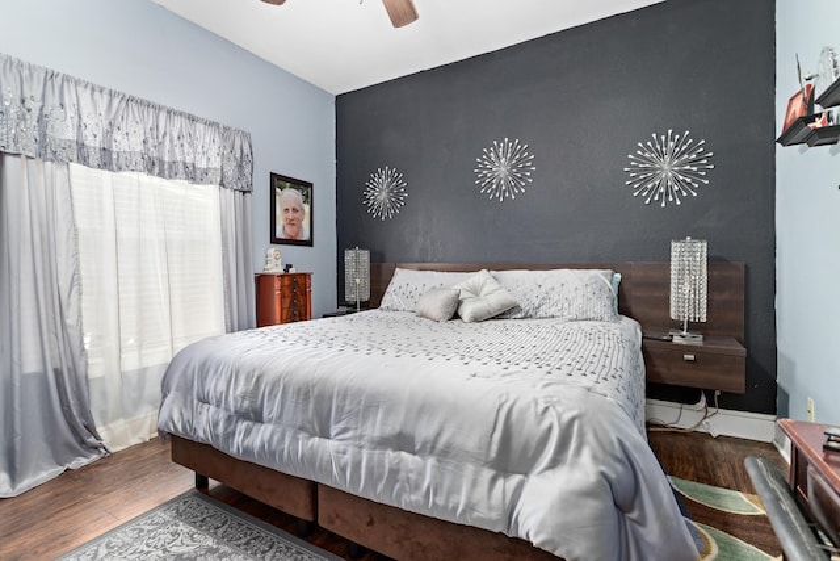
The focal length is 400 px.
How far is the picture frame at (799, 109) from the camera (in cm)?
198.8
